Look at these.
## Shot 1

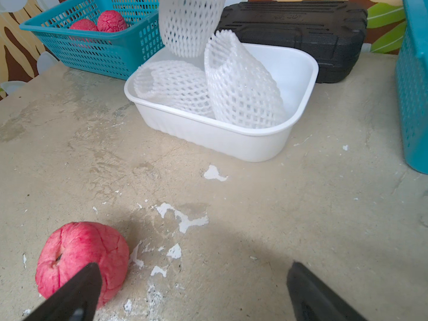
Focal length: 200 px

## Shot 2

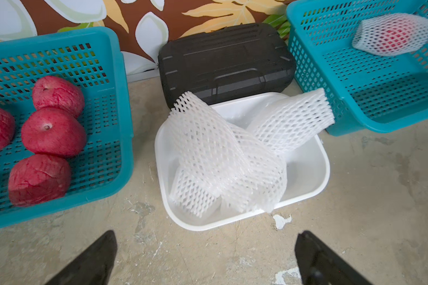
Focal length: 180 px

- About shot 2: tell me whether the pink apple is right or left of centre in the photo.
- Left.
